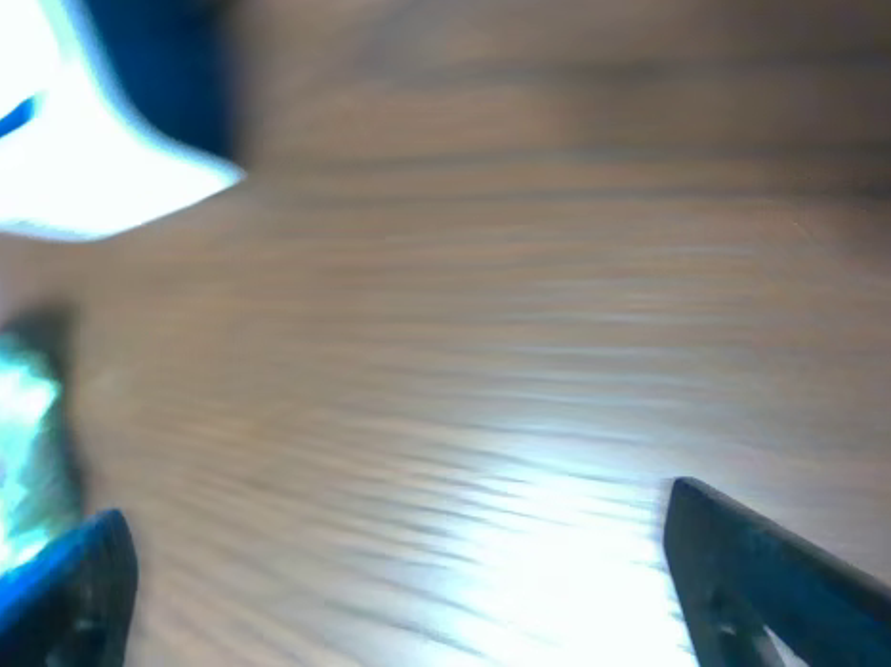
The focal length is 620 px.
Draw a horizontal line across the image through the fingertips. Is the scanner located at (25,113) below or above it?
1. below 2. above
2. above

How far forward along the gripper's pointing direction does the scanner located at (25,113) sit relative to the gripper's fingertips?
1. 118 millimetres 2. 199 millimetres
1. 118 millimetres

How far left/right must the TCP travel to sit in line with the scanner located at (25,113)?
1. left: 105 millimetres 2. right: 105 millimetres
1. left: 105 millimetres

